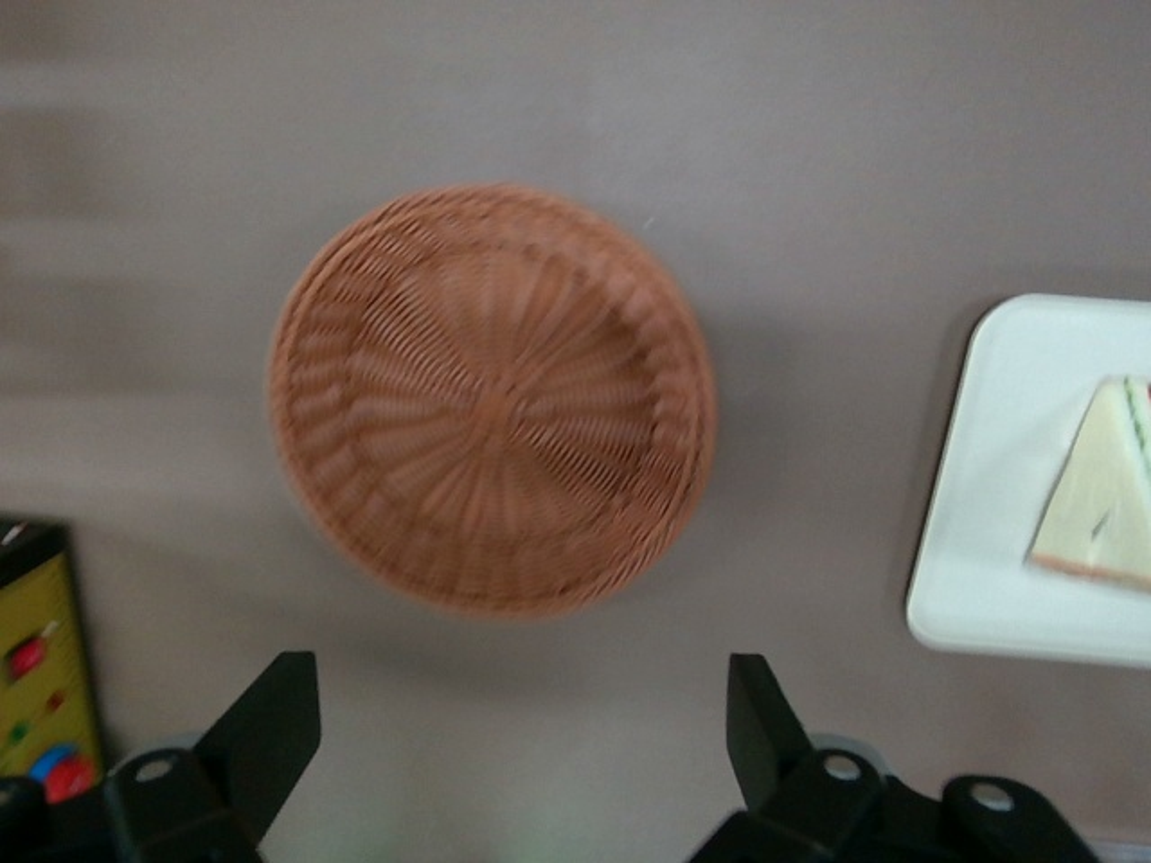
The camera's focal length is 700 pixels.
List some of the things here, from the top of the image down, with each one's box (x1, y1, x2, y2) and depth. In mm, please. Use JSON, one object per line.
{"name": "brown wicker basket", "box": [270, 185, 716, 617], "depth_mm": 493}
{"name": "white square plate", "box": [906, 295, 1151, 665], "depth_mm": 471}
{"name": "yellow black toy", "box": [0, 516, 104, 802], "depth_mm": 552}

